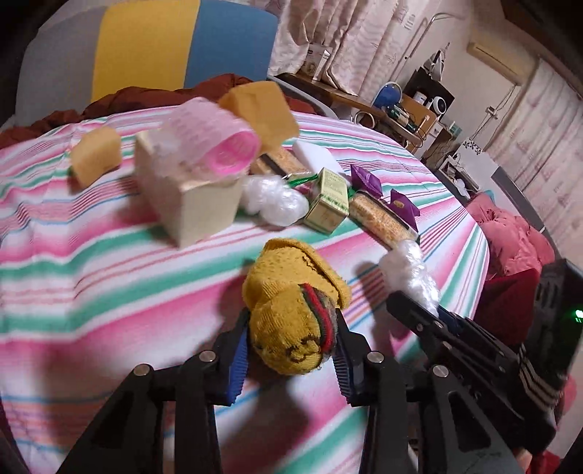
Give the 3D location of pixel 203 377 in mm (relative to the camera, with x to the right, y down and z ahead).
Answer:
(-29, 41, 63)

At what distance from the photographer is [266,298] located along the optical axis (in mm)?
96

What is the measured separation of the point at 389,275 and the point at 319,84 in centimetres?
117.9

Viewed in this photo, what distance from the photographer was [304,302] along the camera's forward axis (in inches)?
3.56

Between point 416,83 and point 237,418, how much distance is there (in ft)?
8.81

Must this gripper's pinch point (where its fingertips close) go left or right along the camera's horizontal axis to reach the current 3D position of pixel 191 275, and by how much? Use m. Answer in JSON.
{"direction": "left", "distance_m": 0.064}

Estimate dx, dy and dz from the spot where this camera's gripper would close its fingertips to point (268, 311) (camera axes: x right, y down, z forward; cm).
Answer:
(-0.8, -1.2, -4.1)

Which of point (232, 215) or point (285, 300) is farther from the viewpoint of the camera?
point (232, 215)

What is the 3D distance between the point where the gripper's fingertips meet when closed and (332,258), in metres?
0.08

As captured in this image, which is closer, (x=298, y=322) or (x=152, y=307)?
(x=298, y=322)

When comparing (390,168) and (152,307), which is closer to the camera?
(152,307)

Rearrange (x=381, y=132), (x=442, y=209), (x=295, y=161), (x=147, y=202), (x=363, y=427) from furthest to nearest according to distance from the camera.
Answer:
(x=381, y=132)
(x=442, y=209)
(x=295, y=161)
(x=147, y=202)
(x=363, y=427)

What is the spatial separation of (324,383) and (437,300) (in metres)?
0.11

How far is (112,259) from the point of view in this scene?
0.389 feet

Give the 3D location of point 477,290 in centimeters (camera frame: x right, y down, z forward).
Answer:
(30.9, 5.8, 27.0)

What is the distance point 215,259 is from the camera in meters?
0.15

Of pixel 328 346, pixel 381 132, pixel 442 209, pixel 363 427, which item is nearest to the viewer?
pixel 328 346

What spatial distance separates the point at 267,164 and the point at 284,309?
17.3 centimetres

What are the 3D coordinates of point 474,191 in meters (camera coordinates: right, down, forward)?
(2.128, -0.728, 1.835)

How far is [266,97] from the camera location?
12.8cm

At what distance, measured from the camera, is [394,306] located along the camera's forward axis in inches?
6.07

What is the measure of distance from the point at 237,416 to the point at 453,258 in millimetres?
361

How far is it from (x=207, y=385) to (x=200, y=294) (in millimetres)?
77

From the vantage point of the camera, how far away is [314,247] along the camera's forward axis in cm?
19.3

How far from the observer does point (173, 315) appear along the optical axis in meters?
0.12

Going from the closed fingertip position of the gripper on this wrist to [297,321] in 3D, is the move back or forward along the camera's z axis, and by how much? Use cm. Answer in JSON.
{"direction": "back", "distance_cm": 4.4}

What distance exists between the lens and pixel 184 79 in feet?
1.93
